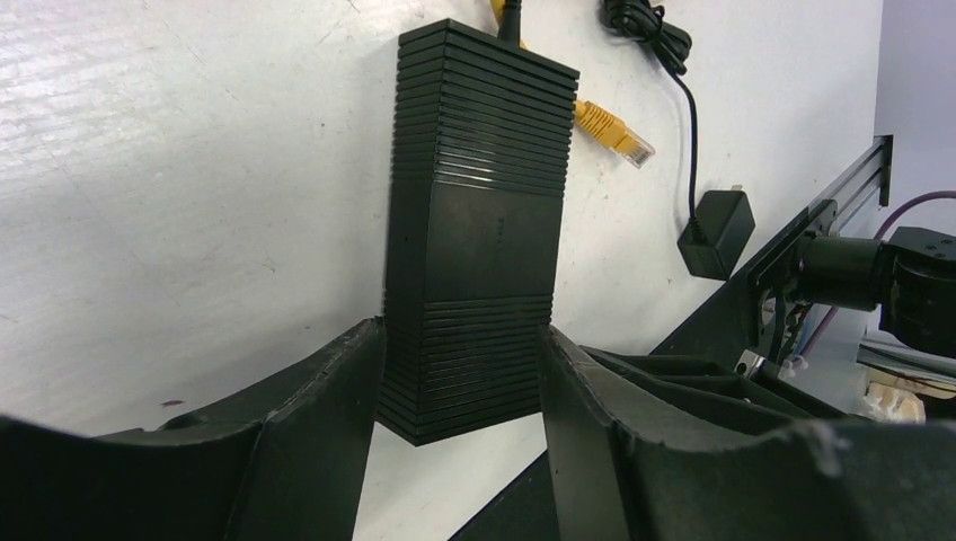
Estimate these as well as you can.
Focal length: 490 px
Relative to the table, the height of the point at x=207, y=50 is 0 inches.
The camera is 6 inches above the table.
